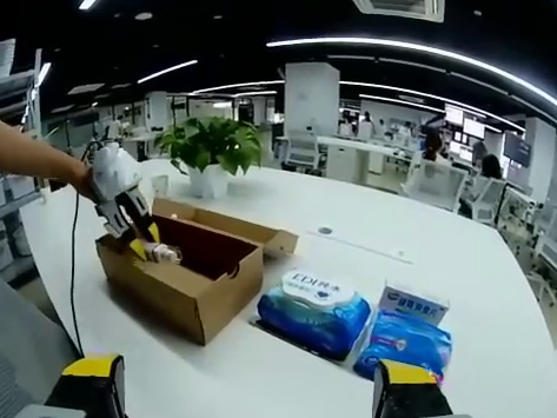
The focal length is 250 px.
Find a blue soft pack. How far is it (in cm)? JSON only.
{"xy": [322, 314], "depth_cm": 30.2}
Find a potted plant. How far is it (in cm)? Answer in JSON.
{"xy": [214, 146], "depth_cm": 76.6}
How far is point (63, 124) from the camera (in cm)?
449.4
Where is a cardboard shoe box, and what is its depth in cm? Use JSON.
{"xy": [196, 296], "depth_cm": 28.6}
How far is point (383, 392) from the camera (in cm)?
7.6
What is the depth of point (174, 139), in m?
0.765
